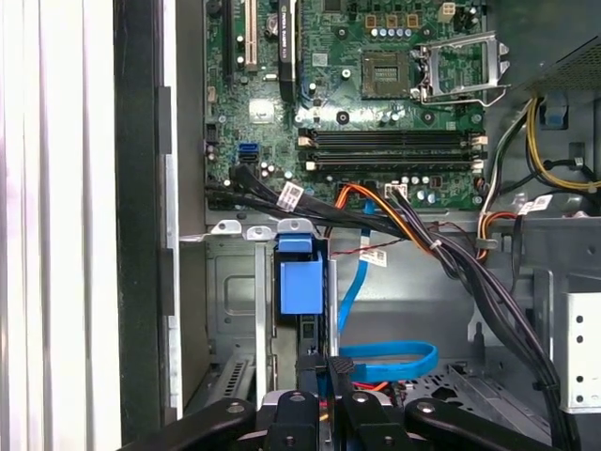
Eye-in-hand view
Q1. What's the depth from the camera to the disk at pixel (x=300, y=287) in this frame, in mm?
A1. 189 millimeters

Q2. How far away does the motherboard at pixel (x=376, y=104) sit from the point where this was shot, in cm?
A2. 33.1 centimeters

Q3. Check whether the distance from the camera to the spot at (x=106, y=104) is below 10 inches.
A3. yes

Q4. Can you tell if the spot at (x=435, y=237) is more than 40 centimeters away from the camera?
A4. no

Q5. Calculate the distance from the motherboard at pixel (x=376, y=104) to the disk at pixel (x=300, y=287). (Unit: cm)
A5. 21.1 centimeters

